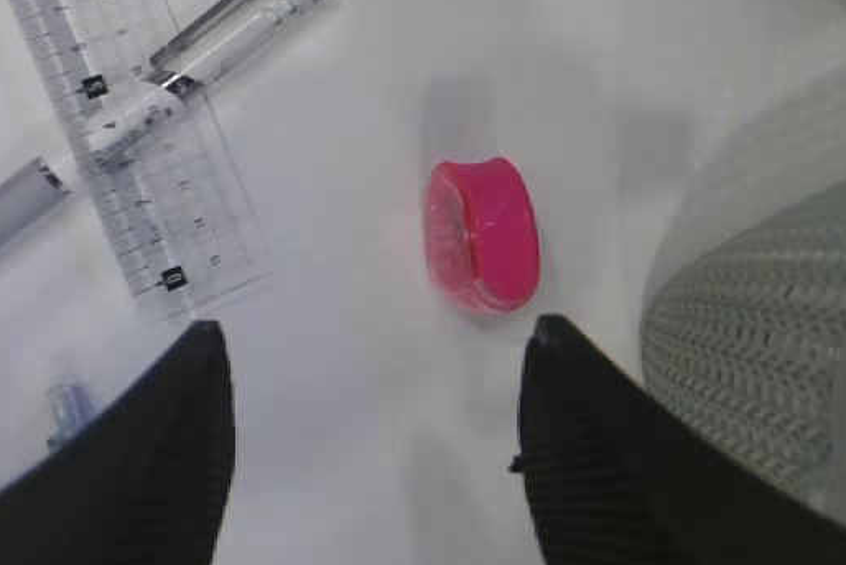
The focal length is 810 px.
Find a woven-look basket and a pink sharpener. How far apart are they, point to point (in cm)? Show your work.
Woven-look basket: at (761, 338), depth: about 18.0 cm
Pink sharpener: at (479, 219), depth: about 19.5 cm
Difference across the image: about 6.5 cm
Depth difference = 19.5 - 18.0 = 1.5 cm
Distance = sqrt(difference across the image^2 + depth difference^2) = sqrt(6.5^2 + 1.5^2) = 6.7 cm
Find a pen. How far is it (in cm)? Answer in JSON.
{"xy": [211, 46], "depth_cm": 20.5}
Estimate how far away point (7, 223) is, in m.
0.191
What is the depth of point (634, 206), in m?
0.243
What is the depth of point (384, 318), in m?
0.222
